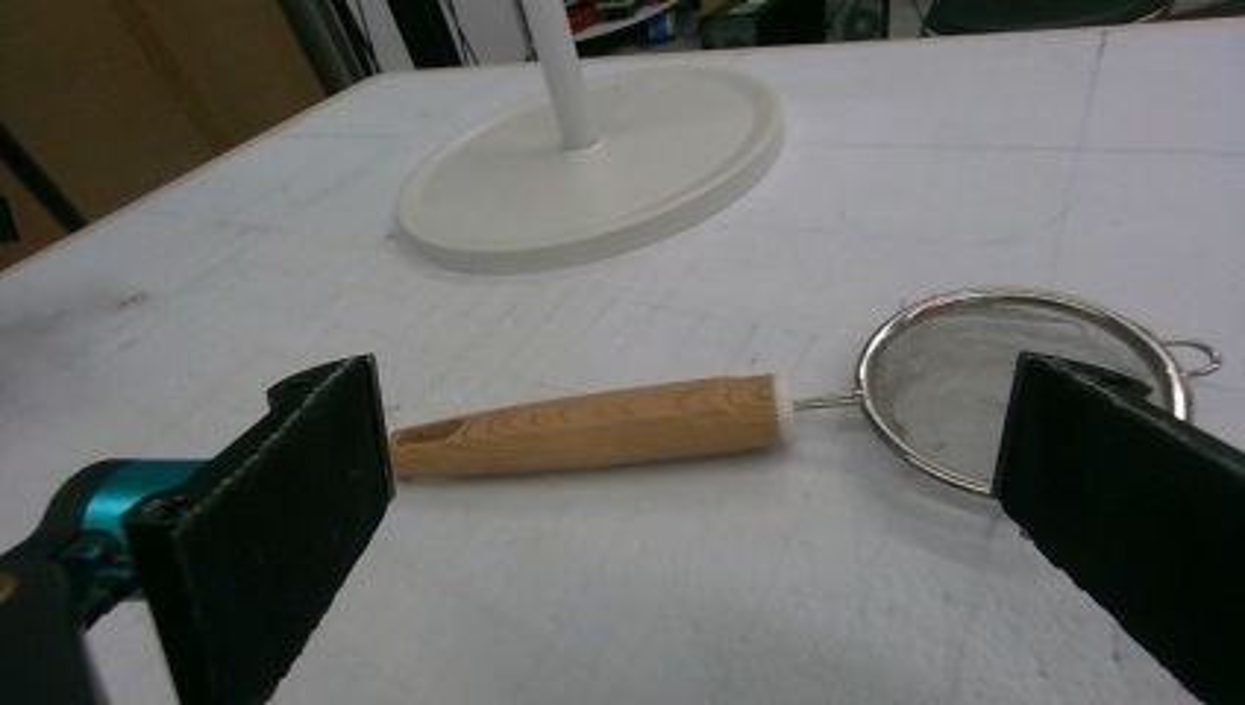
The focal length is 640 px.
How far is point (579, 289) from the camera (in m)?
0.252
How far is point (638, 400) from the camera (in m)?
0.169
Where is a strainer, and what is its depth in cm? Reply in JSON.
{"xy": [935, 365], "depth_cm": 17.8}
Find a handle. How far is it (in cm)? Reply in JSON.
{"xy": [723, 415], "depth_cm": 16.0}
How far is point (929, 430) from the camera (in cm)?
16.2
